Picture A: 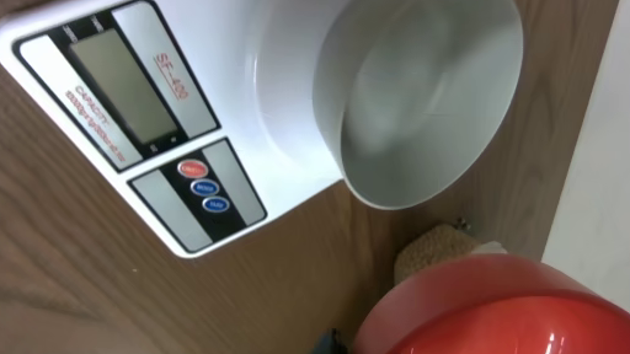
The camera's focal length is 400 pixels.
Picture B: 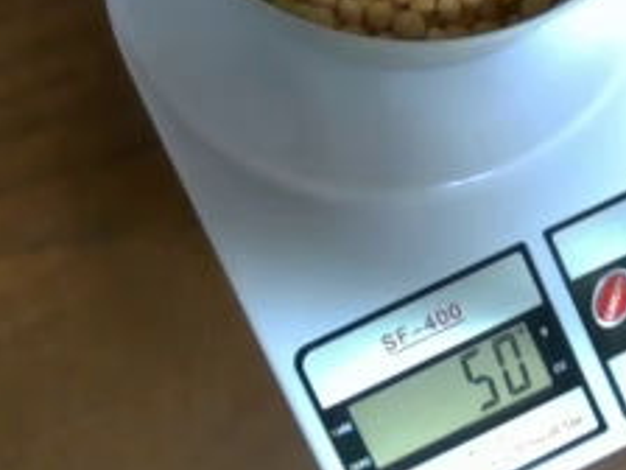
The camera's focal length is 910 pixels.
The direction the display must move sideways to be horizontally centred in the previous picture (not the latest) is right.
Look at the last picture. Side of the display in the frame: right.
